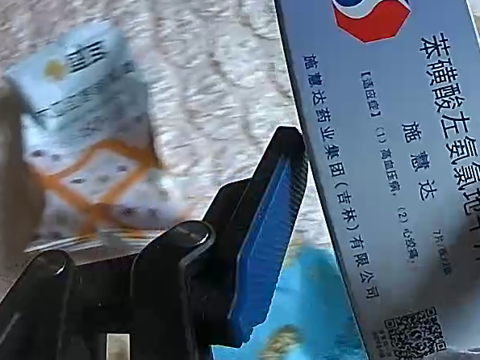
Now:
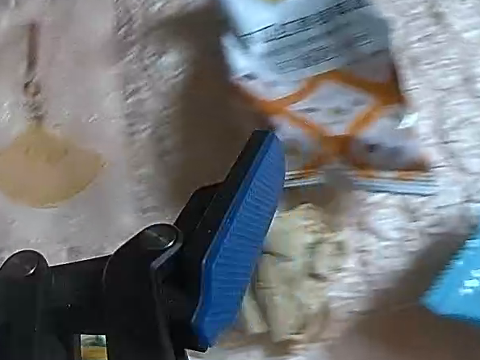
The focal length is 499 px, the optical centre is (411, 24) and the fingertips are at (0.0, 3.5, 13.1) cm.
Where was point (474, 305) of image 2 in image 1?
[242, 359]
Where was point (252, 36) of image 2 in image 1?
[46, 113]
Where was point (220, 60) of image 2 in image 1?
[19, 140]
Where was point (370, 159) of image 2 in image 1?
[133, 222]
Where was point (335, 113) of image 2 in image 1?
[100, 181]
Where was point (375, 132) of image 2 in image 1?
[130, 197]
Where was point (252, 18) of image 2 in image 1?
[42, 97]
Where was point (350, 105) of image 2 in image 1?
[115, 172]
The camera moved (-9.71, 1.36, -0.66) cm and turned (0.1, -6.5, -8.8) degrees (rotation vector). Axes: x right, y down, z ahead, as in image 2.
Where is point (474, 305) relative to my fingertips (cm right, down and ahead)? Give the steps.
Match in image 1: (242, 359)
Lens distortion: too large to triangulate
Depth by eye ≈ 17.7 cm
Right of the camera ≈ 2.5 cm
Down from the camera ≈ 11.4 cm
From the fingertips = (right, down, depth) − fingertips = (2.5, 11.4, 17.7) − (0.0, 3.5, 13.1) = (2.5, 7.9, 4.6) cm
If I closed now, would that point be between the fingertips? no
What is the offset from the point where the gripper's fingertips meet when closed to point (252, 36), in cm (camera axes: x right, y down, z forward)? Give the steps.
Match in image 1: (46, 113)
Lens distortion: too large to triangulate
Depth by eye ≈ 23.7 cm
Right of the camera ≈ -7.9 cm
Down from the camera ≈ 0.6 cm
From the fingertips = (right, down, depth) − fingertips = (-7.9, 0.6, 23.7) − (0.0, 3.5, 13.1) = (-7.9, -2.9, 10.6) cm
If I closed now, would that point be between the fingertips? no
